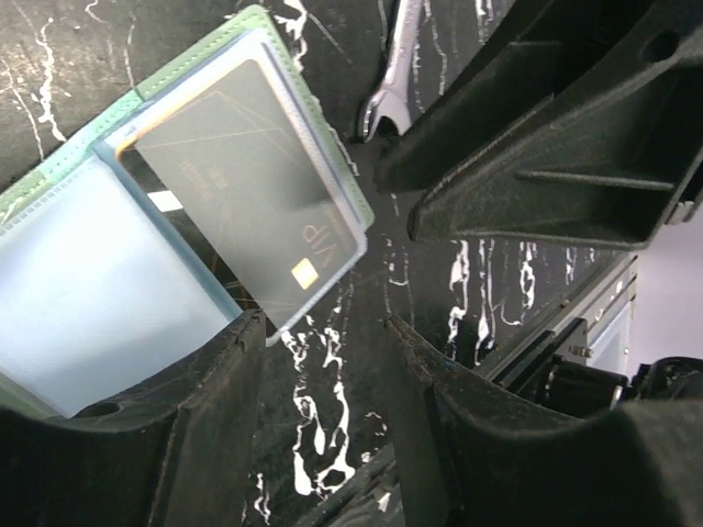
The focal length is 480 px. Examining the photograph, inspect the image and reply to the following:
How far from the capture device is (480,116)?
0.594ft

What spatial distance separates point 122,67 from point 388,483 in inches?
10.25

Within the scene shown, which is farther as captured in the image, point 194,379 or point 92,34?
point 92,34

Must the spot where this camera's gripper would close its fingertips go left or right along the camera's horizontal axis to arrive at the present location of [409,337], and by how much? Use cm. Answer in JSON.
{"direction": "right", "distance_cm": 2.4}

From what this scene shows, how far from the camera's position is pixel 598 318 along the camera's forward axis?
0.556 meters

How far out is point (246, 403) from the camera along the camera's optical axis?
0.375 ft

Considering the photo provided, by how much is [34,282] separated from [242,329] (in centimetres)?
5.2

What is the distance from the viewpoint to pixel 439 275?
0.969ft

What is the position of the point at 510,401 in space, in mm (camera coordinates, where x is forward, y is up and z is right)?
(81, -23, 27)

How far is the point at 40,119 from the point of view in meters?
0.130

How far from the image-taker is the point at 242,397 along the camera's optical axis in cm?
10.7

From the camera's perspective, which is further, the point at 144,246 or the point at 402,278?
the point at 402,278

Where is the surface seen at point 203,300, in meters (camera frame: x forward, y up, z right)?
(0.159, -0.013, -0.050)

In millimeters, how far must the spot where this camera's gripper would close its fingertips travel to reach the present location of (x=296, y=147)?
63

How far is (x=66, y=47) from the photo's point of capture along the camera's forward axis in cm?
13.2

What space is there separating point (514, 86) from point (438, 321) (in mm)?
161

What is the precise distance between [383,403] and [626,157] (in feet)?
0.583

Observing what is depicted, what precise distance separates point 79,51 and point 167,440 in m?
0.127

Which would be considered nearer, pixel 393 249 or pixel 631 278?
pixel 393 249

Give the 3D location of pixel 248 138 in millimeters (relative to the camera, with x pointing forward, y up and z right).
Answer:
(154, 41, -34)

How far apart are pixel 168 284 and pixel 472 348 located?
0.247 meters

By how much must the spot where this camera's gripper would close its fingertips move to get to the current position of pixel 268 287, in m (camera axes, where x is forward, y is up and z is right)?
(0.025, 0.010, -0.021)

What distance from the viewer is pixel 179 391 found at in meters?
0.083

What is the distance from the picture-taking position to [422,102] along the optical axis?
261 mm

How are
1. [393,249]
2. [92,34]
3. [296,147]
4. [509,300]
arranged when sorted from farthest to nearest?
[509,300] > [393,249] > [296,147] > [92,34]

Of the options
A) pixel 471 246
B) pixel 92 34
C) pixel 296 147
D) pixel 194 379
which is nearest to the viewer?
pixel 194 379

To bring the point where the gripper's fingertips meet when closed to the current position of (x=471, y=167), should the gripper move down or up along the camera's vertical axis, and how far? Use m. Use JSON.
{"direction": "up", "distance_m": 0.047}
